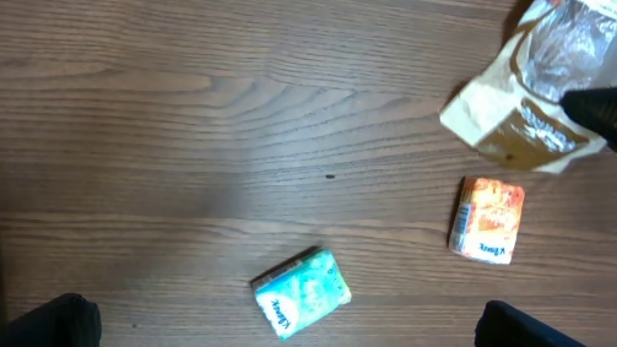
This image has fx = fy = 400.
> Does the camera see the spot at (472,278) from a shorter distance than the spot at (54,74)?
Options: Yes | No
No
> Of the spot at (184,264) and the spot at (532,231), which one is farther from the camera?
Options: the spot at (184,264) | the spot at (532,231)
the spot at (532,231)
